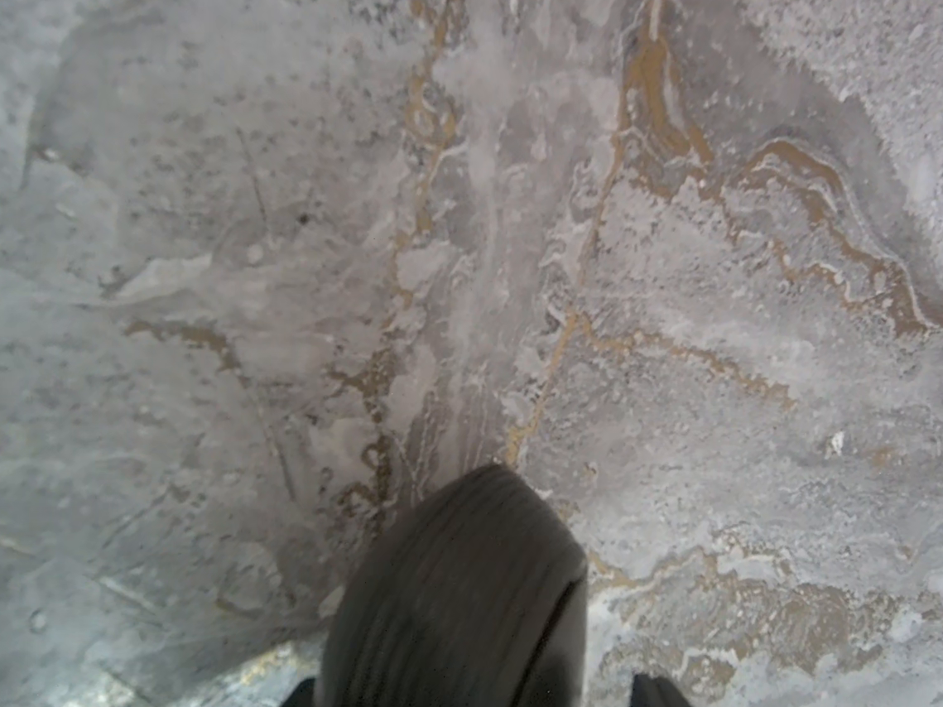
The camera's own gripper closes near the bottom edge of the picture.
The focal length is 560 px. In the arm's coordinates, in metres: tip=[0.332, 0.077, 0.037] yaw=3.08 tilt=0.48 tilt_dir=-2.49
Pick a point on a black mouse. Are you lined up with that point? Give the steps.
Black mouse: at (458, 630)
Where the gripper would land: (447, 619)
Offset right in the image ≈ -0.011 m
Offset up in the image ≈ 0.024 m
Image right, in the arm's axes = (cos(yaw), sin(yaw)) = (cos(3.08), sin(3.08)) = (-0.998, 0.062)
Image up, in the arm's axes = (-sin(yaw), cos(yaw)) = (-0.062, -0.998)
Move = offset right * image right + offset up * image up = -0.011 * (-0.998, 0.062) + 0.024 * (-0.062, -0.998) = (0.009, -0.025) m
Goal = tip + move = (0.332, 0.077) + (0.009, -0.025) = (0.341, 0.052) m
Length of the move = sqrt(0.009^2 + (-0.025)^2) = 0.027 m
Lined up (within 0.02 m)? 0.027 >= 0.02, so no
